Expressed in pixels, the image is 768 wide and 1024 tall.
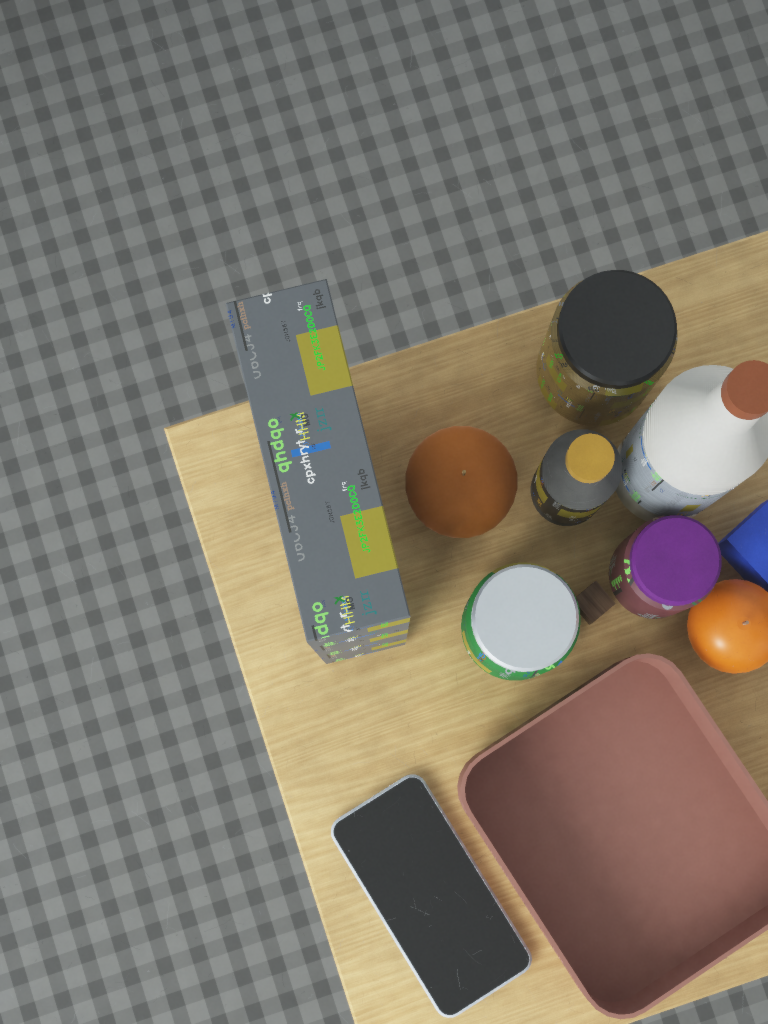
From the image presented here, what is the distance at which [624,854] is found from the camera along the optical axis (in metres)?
1.175

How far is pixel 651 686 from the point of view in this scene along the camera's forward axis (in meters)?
1.190

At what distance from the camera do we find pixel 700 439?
3.248 ft

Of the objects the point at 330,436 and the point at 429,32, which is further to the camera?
the point at 429,32

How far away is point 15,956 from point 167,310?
825 millimetres

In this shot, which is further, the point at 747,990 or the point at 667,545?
the point at 747,990

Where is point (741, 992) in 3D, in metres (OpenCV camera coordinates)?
(0.434, 0.583, 2.038)

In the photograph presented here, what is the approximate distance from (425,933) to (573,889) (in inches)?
4.24

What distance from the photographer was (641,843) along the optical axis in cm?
117.6

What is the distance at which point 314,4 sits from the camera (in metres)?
2.206

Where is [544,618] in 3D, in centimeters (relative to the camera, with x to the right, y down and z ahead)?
(10.5, 6.9, 109.6)

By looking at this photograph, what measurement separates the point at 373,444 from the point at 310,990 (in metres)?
1.040

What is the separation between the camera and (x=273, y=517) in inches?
47.64

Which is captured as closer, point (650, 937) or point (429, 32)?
point (650, 937)

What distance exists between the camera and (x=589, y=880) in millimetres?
1173

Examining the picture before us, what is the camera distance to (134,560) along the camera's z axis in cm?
211.0

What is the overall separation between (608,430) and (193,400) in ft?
3.305
